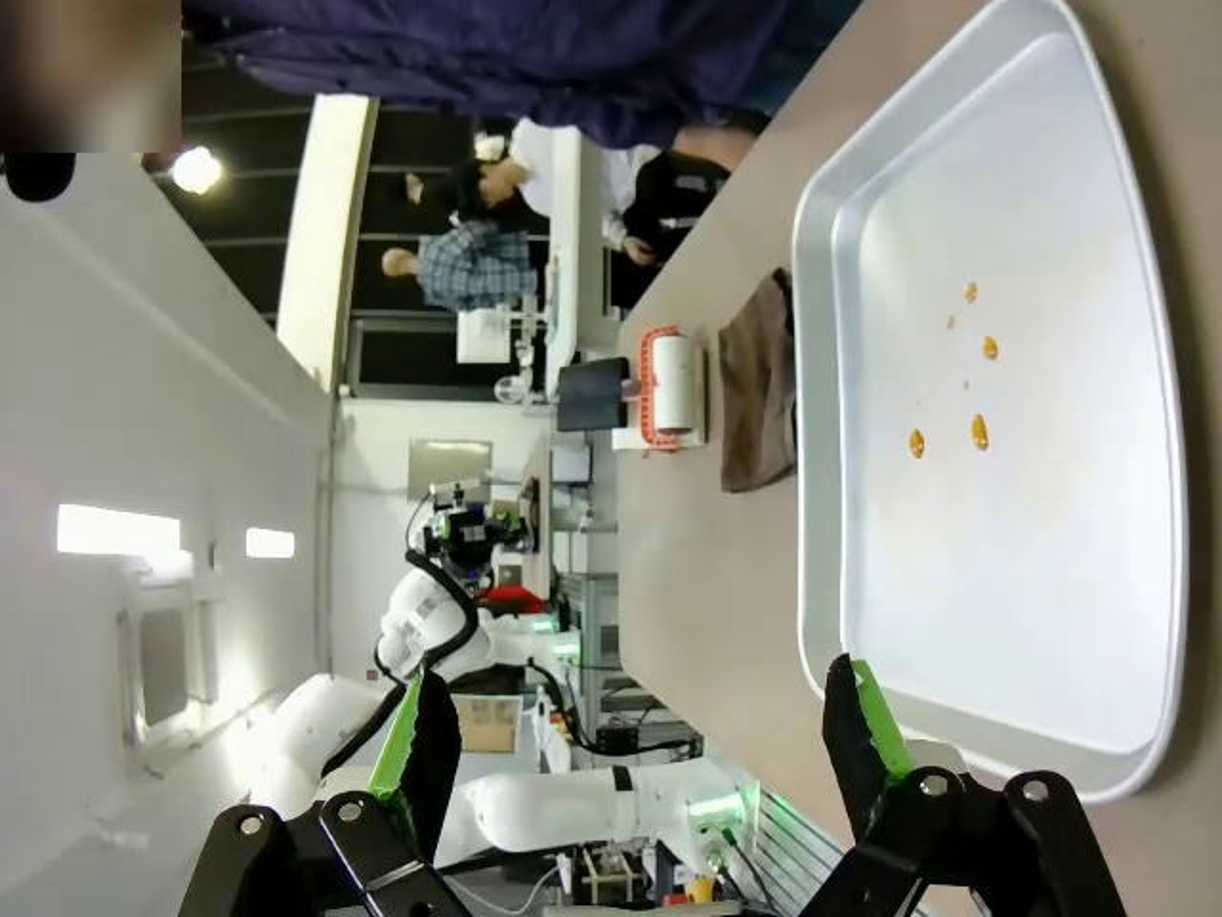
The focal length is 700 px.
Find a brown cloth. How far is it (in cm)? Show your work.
Pixel: (757, 342)
Endpoints: (755, 293), (760, 486)
Apparent size = sqrt((760 - 755)^2 + (486 - 293)^2) = 193 px
Actual size: about 17.1 cm
Depth = focal length * actual size / apparent size = 700 * 17.1 / 193 = 62.0 cm
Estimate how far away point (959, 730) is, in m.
0.31
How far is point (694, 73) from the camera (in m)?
0.63
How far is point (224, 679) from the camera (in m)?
3.34
